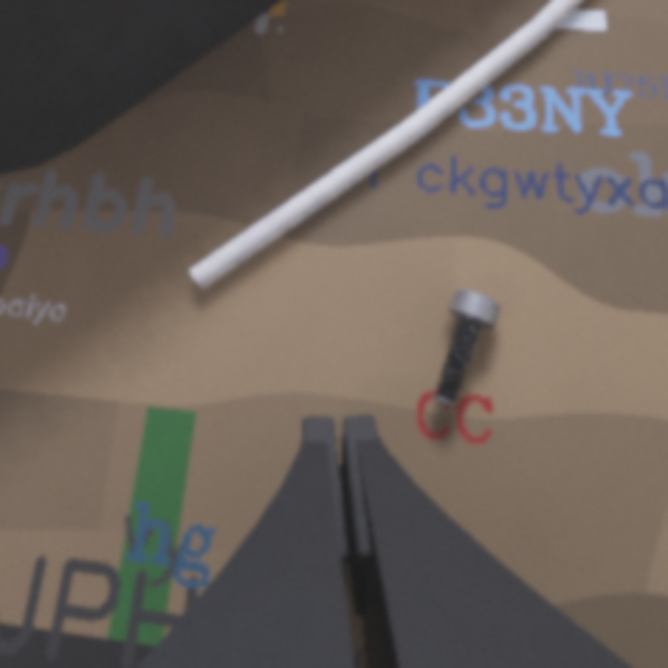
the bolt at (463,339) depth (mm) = 127
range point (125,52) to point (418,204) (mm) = 71
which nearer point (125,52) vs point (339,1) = point (125,52)
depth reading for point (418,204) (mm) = 136
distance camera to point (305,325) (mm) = 135
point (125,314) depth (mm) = 136
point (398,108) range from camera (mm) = 138
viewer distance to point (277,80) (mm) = 140
